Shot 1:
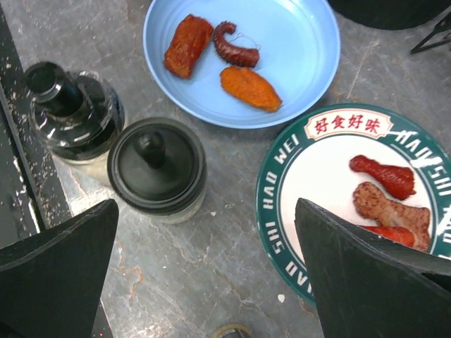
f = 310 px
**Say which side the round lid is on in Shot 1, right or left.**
Left

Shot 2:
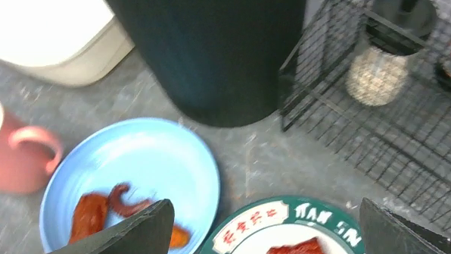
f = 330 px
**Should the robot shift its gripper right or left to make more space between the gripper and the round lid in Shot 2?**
Left

